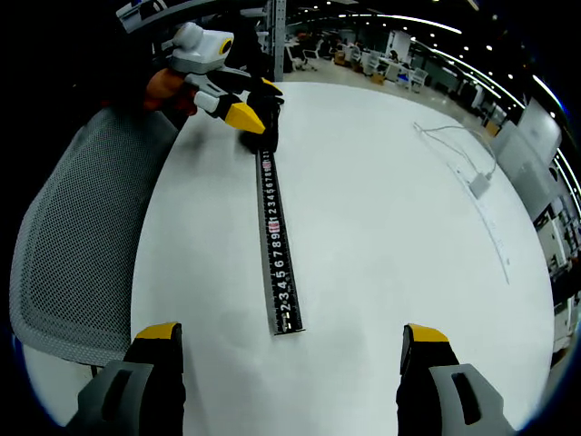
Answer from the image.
Pixel x=446, y=241 sits 0.209 m from the camera.
Comparing pixel x=302, y=380 with pixel x=434, y=276, the object at greater depth is pixel x=434, y=276.
The distance from the camera to pixel x=403, y=365 is 0.073 m.
